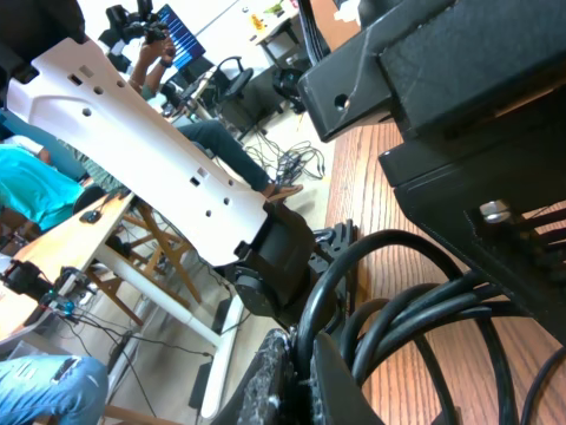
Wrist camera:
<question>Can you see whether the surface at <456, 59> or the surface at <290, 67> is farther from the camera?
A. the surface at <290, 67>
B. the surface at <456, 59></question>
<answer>A. the surface at <290, 67></answer>
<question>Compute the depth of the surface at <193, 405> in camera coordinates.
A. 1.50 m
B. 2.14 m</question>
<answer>A. 1.50 m</answer>
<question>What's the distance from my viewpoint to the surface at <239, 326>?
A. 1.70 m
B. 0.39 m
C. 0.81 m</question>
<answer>A. 1.70 m</answer>
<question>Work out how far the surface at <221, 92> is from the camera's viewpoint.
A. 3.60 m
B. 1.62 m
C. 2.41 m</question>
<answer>A. 3.60 m</answer>
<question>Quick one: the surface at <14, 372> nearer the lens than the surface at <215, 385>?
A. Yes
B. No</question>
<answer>A. Yes</answer>
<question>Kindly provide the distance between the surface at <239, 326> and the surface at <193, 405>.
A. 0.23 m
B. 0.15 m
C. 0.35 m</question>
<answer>C. 0.35 m</answer>
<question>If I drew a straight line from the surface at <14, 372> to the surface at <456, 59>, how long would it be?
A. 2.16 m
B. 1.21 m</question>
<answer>B. 1.21 m</answer>
